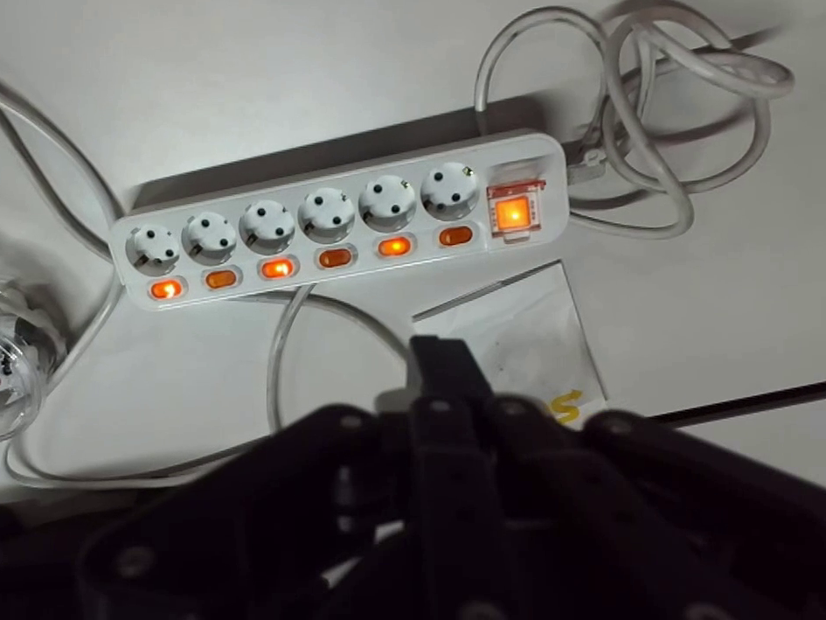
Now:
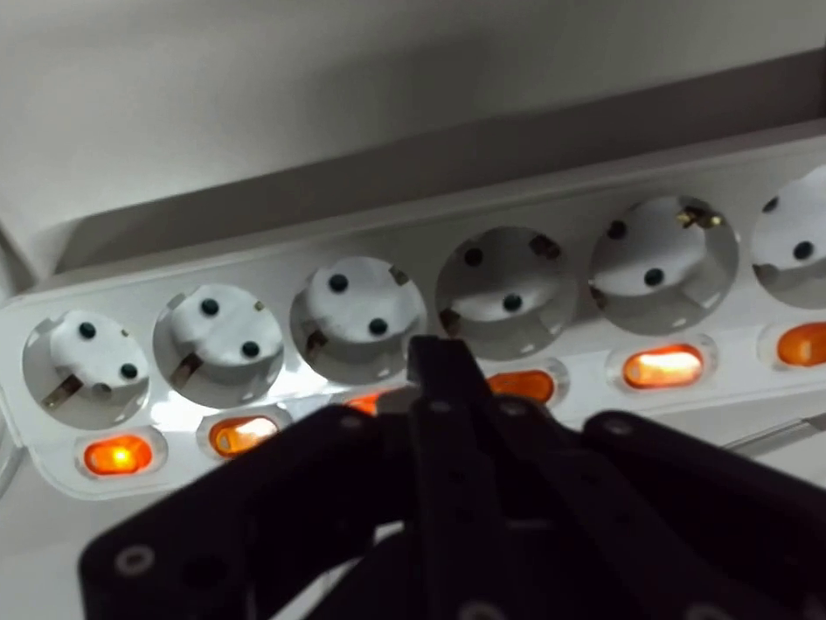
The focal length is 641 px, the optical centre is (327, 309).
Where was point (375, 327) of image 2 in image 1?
[278, 231]
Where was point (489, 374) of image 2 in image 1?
[322, 250]
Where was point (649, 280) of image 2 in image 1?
[393, 210]
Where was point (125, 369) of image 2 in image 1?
[168, 252]
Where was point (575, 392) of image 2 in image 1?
[360, 258]
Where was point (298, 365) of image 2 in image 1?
[244, 248]
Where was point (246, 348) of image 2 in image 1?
[221, 241]
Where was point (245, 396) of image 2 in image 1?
[220, 261]
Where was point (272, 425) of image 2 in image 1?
[233, 274]
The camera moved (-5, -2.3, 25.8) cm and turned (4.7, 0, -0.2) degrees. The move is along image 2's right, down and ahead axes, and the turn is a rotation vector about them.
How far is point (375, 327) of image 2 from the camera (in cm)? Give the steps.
Same point in image 1: (278, 231)
Lens distortion: small
With the camera's turn undone = (278, 231) rotated by (-4.7, 0, 0.2) degrees = (279, 284)
Disparity in x = 279 - 375 = -96 px
Pixels from centre = 279 - 327 = -48 px
Depth = (focal length × move right - pixels from centre × move ahead) / disparity = (641 × (-5) - (-48) × 25.8) / (-96) = (-3205 - (-1238.4)) / (-96) = -1966.6 / (-96) = 20.5 cm
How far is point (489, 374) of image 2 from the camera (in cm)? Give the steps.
Same point in image 1: (322, 250)
Lens distortion: small
With the camera's turn undone = (322, 250) rotated by (-4.7, 0, 0.2) degrees = (322, 303)
Disparity in x = 322 - 489 = -167 px
Pixels from centre = 322 - 327 = -5 px
Depth = (focal length × move right - pixels from centre × move ahead) / disparity = (641 × (-5) - (-5) × 25.8) / (-167) = (-3205 - (-129)) / (-167) = -3076 / (-167) = 18.4 cm
